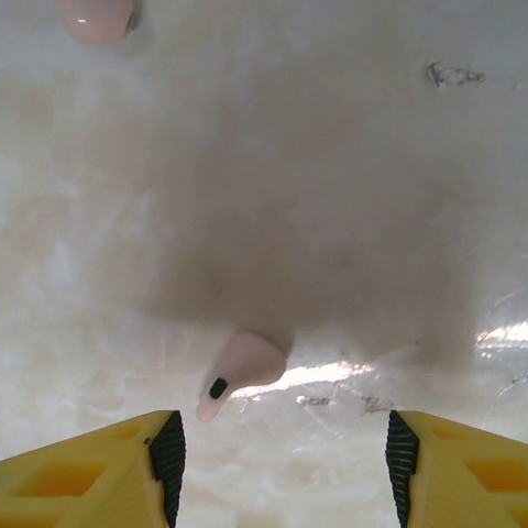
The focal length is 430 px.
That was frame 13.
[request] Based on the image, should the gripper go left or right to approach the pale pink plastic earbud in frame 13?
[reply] left
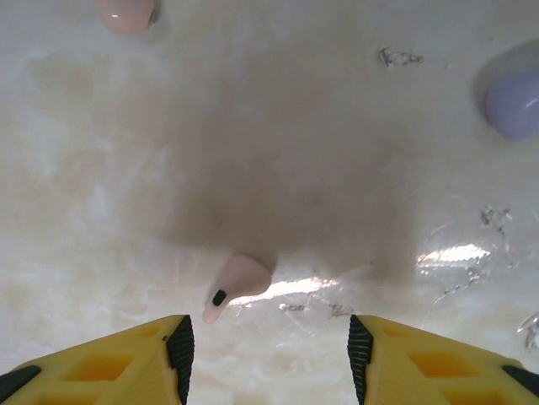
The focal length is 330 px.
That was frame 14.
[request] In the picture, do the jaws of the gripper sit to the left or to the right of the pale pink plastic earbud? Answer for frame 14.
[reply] right
